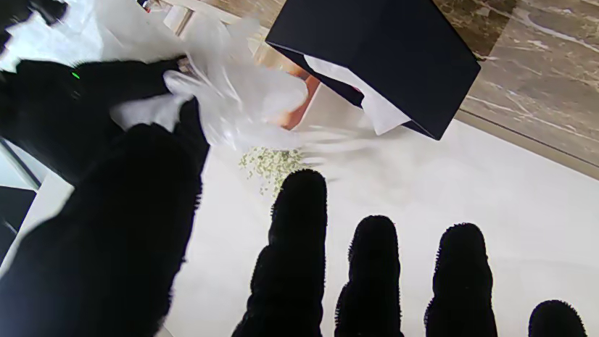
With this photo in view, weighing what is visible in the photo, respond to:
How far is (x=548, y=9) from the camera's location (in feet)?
0.695

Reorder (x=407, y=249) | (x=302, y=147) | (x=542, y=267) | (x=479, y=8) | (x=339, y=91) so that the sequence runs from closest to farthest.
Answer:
(x=479, y=8) < (x=339, y=91) < (x=542, y=267) < (x=407, y=249) < (x=302, y=147)

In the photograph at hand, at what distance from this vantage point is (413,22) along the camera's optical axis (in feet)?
0.915

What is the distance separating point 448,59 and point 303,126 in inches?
17.95

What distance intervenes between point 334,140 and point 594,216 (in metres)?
0.413

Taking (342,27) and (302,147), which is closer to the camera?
(342,27)

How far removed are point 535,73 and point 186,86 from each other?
25.5 centimetres

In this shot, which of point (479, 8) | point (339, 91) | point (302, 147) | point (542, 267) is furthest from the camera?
point (302, 147)

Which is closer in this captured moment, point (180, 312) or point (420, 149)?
point (420, 149)

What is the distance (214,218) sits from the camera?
2.740ft

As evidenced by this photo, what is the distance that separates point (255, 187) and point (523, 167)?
1.573ft

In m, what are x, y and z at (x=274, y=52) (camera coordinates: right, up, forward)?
(-0.047, 0.236, 0.837)

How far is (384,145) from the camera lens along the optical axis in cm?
65.9

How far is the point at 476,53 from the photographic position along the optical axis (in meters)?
0.323

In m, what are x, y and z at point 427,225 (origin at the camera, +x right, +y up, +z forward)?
(0.199, -0.088, 0.594)

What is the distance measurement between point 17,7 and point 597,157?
498 millimetres

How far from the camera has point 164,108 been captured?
25.6 cm

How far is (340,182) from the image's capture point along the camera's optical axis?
693 mm

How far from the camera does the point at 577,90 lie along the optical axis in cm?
27.9

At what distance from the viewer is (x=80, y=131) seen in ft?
0.832

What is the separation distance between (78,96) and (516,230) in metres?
0.526

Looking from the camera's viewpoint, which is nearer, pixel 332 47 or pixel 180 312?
pixel 332 47

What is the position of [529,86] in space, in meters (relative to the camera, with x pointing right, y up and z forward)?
(0.195, 0.070, 0.322)
